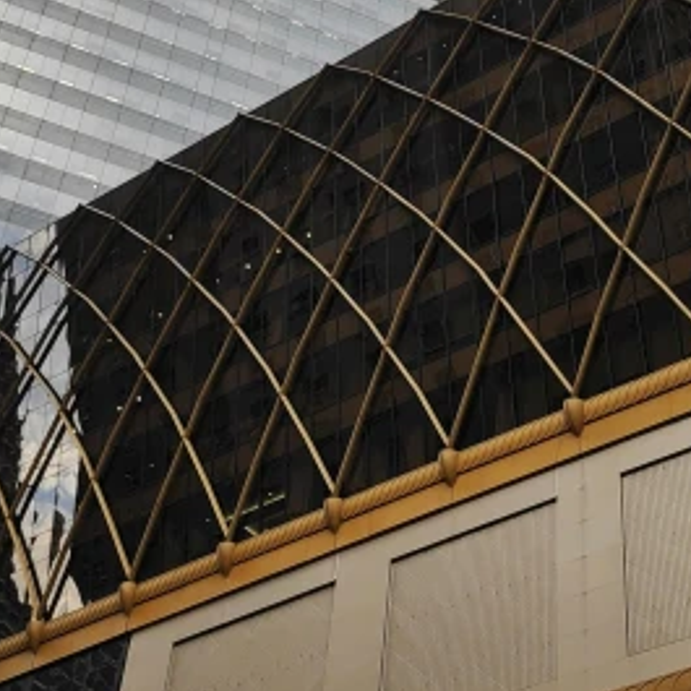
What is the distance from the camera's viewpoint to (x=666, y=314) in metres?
41.2

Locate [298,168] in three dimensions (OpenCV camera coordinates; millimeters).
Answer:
(-1605, -6093, 56244)

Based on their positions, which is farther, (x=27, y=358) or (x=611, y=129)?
(x=27, y=358)

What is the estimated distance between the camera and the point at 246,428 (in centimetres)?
5105

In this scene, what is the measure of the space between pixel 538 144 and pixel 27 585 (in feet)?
71.3

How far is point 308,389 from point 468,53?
12.3 meters

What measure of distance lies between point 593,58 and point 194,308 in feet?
53.8

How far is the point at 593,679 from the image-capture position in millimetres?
35772

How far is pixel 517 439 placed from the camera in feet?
137

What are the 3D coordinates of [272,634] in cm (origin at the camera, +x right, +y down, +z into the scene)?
(-193, 768, 4426)

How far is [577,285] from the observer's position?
145 feet

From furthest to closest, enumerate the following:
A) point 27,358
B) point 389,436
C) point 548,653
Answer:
1. point 27,358
2. point 389,436
3. point 548,653

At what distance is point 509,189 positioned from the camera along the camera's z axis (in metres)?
48.3

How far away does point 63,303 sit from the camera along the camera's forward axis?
6129 centimetres

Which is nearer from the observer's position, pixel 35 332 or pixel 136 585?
pixel 136 585

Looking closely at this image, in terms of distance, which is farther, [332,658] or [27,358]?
[27,358]

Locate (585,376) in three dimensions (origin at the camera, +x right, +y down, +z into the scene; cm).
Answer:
(615, 80, 4195)

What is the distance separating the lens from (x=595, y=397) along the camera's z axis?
41028 millimetres

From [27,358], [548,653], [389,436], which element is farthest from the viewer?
[27,358]

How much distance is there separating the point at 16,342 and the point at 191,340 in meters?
10.1

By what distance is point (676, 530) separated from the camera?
3676 cm

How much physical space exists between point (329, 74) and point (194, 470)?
15150 millimetres

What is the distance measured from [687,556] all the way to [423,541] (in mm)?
8303
